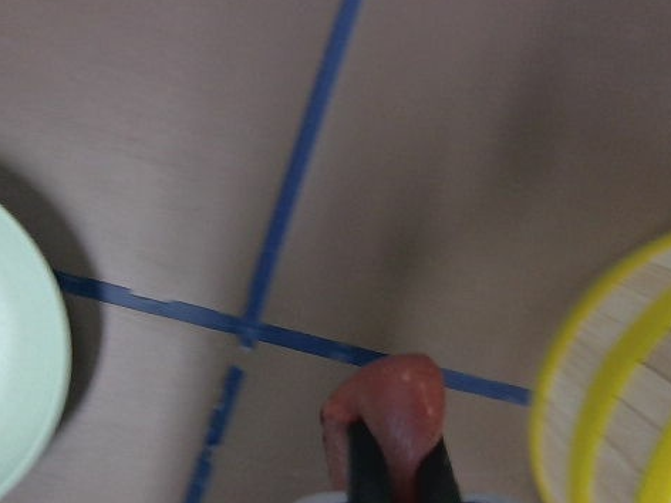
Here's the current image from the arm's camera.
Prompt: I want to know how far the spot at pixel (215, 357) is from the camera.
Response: It's about 35.2 centimeters away.

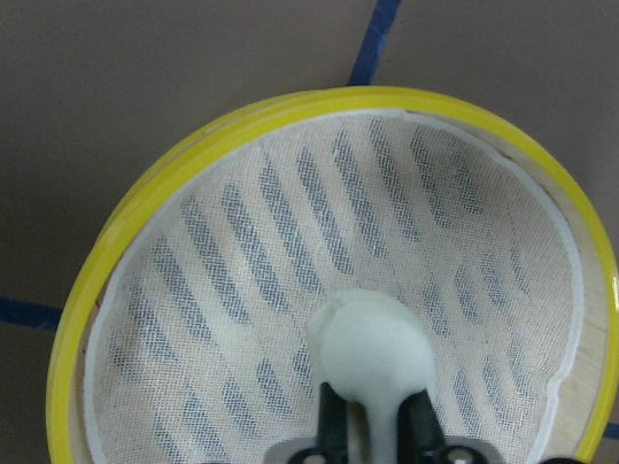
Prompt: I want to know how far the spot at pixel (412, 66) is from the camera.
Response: It's about 23.6 centimeters away.

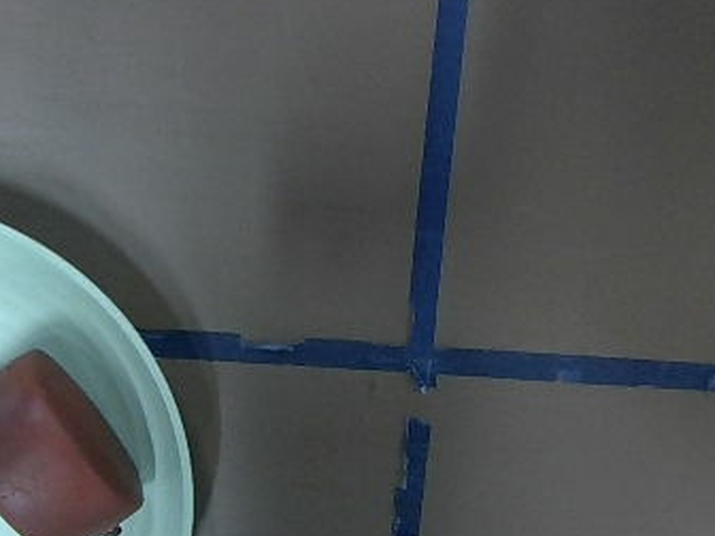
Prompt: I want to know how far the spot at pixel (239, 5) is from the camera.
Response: It's about 31.8 centimeters away.

